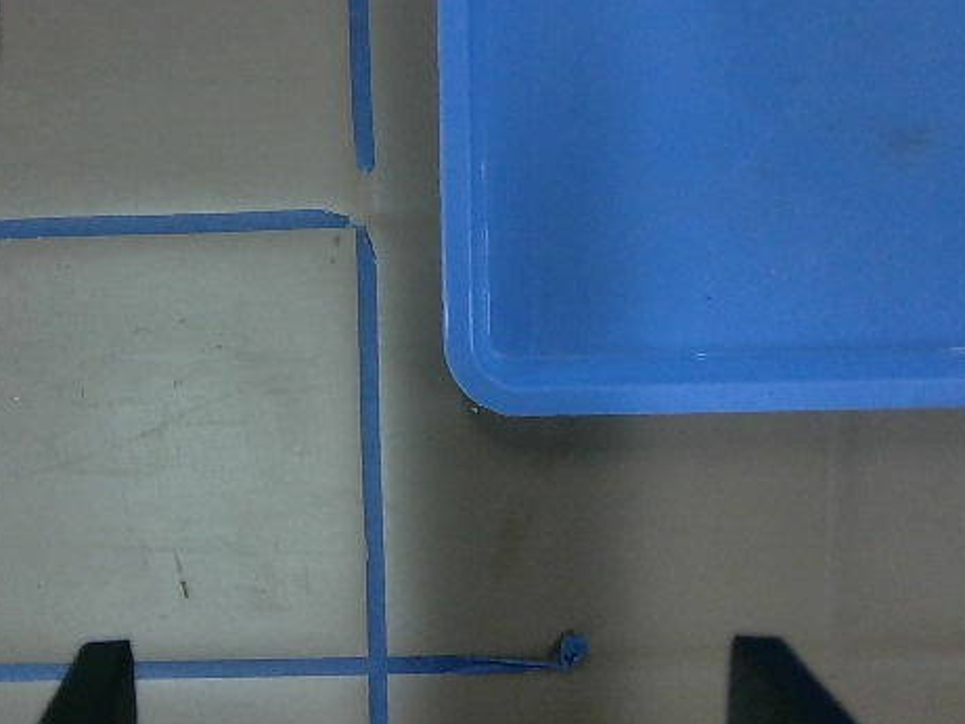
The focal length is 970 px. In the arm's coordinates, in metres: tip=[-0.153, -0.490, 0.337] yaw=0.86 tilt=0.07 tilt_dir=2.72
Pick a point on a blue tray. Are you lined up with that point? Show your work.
Blue tray: pixel (735, 65)
Where the gripper would land: (403, 377)
Gap right in the image ≈ 0.168 m
Gap up in the image ≈ 0.155 m
Image right, in the arm's axes = (cos(yaw), sin(yaw)) = (cos(0.86), sin(0.86)) = (0.652, 0.758)
Image up, in the arm's axes = (-sin(yaw), cos(yaw)) = (-0.758, 0.652)
Move = gap right × image right + gap up × image up = 0.168 × (0.652, 0.758) + 0.155 × (-0.758, 0.652) = (-0.008, 0.228) m
Goal = tip + move = (-0.153, -0.490) + (-0.008, 0.228) = (-0.161, -0.262) m
Length of the move = √((-0.008)² + 0.228²) = 0.228 m
Lined up (within 0.02 m)? 0.228 ≥ 0.02, so no
